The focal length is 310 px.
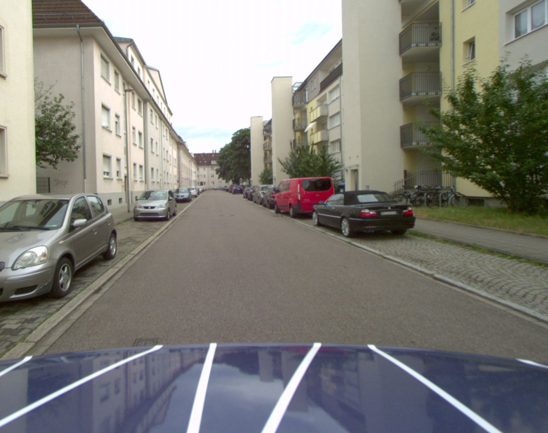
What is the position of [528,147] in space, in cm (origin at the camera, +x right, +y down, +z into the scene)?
(729, -211, 1063)

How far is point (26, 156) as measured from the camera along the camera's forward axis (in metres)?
8.88

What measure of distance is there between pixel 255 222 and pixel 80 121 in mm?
11296

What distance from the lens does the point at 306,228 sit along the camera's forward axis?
12779mm

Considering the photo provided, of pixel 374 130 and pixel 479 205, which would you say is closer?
pixel 479 205

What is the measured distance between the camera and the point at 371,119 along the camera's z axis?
19.4 metres

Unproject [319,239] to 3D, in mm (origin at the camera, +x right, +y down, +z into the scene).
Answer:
(1267, 691, 10025)

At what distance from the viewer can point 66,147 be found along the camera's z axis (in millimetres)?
12742

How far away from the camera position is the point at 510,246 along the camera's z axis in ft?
28.1

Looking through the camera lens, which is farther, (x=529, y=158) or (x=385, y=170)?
(x=385, y=170)

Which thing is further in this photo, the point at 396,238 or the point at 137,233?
the point at 137,233

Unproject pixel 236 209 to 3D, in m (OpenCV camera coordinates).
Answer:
(-2.67, -0.47, 20.59)

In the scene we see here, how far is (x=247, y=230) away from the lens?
11.3 m

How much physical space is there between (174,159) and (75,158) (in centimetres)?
3693

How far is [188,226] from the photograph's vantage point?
12655mm

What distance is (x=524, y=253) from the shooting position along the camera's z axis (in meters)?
7.86

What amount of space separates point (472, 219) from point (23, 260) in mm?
12323

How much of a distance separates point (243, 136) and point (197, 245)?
7323 centimetres

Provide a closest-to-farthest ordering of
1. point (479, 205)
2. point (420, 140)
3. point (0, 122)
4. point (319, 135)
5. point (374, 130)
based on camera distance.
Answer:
point (0, 122), point (479, 205), point (374, 130), point (420, 140), point (319, 135)

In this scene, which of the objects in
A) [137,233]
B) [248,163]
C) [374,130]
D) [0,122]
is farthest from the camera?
[248,163]

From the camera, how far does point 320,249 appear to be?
28.2 feet

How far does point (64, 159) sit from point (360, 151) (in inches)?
656

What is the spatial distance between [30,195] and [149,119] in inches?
818
